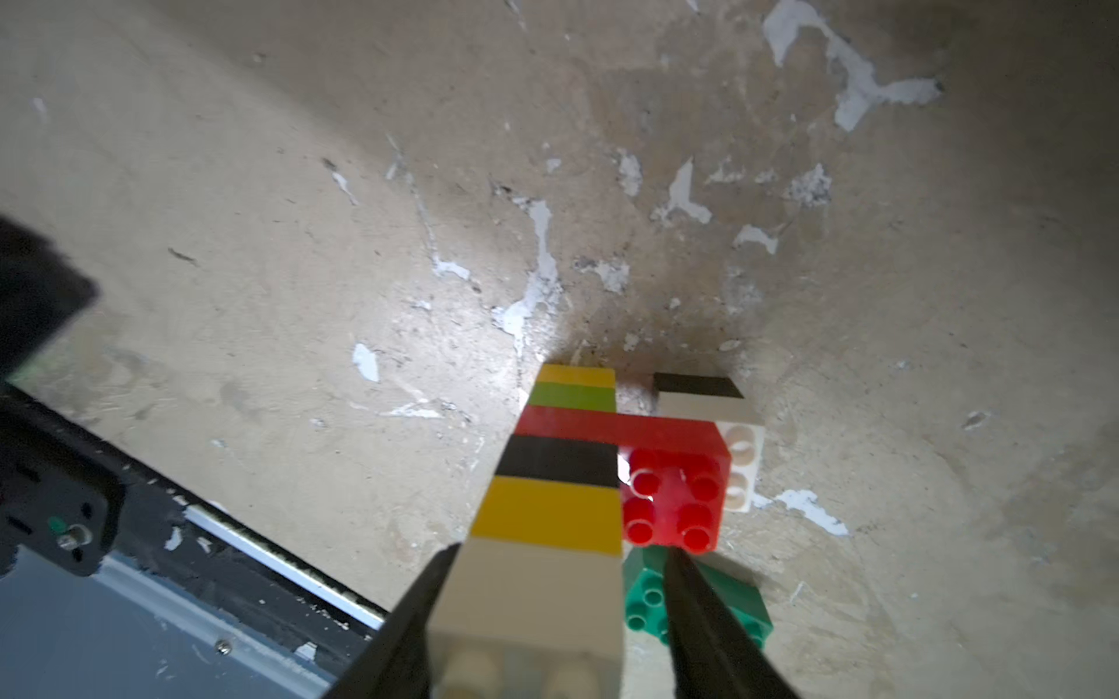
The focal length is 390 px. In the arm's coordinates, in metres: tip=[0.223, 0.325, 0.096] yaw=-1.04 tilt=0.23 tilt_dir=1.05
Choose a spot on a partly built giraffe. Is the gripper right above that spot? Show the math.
Partly built giraffe: at (556, 459)
Where the gripper would land: (581, 416)
Gap right in the image ≈ -0.003 m
Gap up in the image ≈ 0.019 m (measured in the arm's xy plane; from this camera angle, the point appears below the landing spot)
Image right, in the arm's axes = (cos(yaw), sin(yaw)) = (cos(-1.04), sin(-1.04)) = (0.506, -0.862)
Image up, in the arm's axes = (-sin(yaw), cos(yaw)) = (0.862, 0.506)
Move = gap right × image right + gap up × image up = -0.003 × (0.506, -0.862) + 0.019 × (0.862, 0.506) = (0.015, 0.012) m
Target = tip + move = (0.223, 0.325) + (0.015, 0.012) = (0.238, 0.337) m
Length of the move = √(0.015² + 0.012²) = 0.019 m
Lined up (within 0.02 m)? 0.019 < 0.02, so yes
